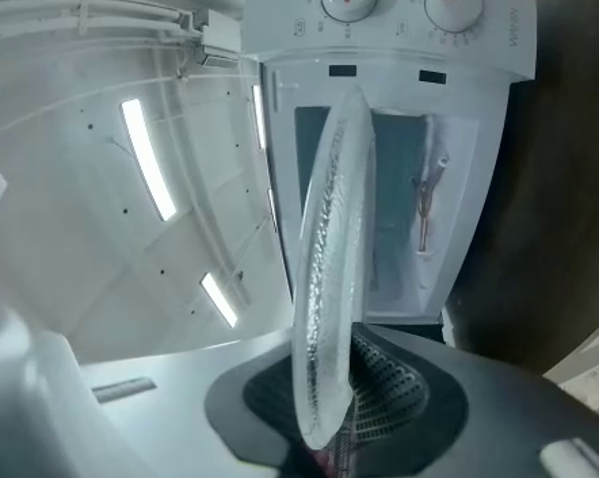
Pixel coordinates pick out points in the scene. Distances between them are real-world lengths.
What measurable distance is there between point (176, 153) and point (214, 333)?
135.44 inches

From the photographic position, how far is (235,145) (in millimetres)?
4125

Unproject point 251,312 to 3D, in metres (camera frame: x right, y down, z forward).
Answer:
(-1.205, 1.779, 4.977)

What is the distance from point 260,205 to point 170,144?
285.6 cm

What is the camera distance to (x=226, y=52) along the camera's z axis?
97.14 inches

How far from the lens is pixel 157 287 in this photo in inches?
112.83

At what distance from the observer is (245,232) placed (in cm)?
502.5

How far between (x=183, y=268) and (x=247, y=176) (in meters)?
2.479

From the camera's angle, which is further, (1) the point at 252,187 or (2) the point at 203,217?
(1) the point at 252,187

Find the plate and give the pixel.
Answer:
[324, 253]

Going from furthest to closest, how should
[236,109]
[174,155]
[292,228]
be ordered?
[236,109]
[174,155]
[292,228]

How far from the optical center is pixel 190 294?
3.503 metres

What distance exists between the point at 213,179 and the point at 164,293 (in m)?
2.097

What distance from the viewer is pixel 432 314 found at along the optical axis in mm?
232

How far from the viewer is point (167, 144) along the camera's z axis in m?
2.591

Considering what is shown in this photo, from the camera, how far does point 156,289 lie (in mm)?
2849

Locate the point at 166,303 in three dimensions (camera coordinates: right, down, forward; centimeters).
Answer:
(-211.1, 101.3, 301.2)

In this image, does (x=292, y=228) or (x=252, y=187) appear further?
(x=252, y=187)
